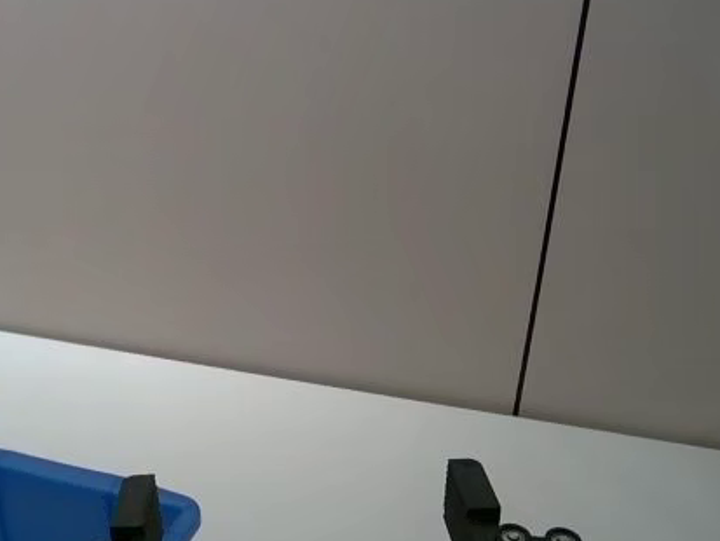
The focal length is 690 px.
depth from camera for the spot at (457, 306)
around 566 millimeters
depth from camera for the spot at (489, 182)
around 530 millimeters
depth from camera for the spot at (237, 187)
around 569 millimeters
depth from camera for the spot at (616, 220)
around 522 millimeters
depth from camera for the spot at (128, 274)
around 616 millimeters
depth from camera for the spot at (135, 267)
around 612 millimeters
